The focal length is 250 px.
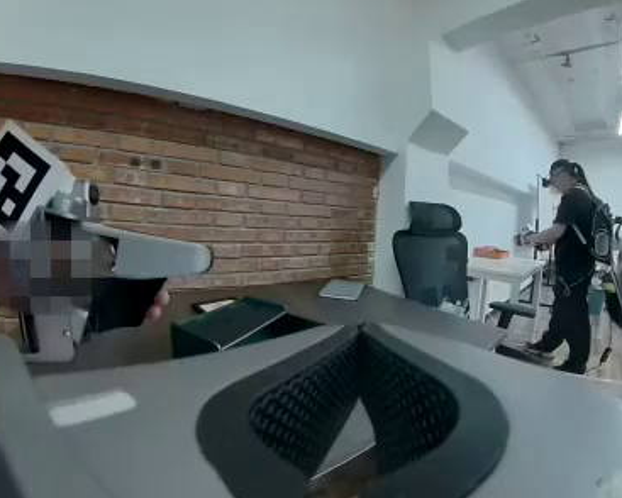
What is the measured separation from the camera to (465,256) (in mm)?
1254

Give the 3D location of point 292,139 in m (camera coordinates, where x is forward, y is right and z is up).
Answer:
(1.056, -0.092, 0.470)

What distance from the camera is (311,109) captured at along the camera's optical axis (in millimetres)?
933

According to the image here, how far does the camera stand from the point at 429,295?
1137mm

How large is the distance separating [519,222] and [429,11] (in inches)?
117.86

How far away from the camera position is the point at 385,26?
1039 millimetres

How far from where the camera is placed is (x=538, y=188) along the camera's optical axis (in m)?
2.535

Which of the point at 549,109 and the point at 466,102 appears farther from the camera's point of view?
the point at 549,109

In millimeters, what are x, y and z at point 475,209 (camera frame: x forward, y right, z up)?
(2013, 1491, 324)

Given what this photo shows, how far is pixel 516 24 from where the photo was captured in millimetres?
737

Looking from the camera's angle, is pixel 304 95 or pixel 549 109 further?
pixel 549 109

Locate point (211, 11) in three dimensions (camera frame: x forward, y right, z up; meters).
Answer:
(0.666, -0.402, 0.810)

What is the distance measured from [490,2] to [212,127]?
1496 millimetres

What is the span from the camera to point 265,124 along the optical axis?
0.985m

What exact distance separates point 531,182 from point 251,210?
3500 mm

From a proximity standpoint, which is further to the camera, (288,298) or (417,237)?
(417,237)

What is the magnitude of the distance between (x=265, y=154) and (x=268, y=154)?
0.57 inches

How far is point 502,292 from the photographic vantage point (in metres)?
2.573

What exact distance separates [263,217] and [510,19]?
63.02 inches

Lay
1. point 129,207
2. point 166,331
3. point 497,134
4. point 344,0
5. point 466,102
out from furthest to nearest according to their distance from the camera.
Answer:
point 497,134, point 466,102, point 344,0, point 129,207, point 166,331

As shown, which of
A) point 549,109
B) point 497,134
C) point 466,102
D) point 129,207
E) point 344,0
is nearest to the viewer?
point 129,207

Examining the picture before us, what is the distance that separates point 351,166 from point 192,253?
1.154m

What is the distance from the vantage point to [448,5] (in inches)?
36.09
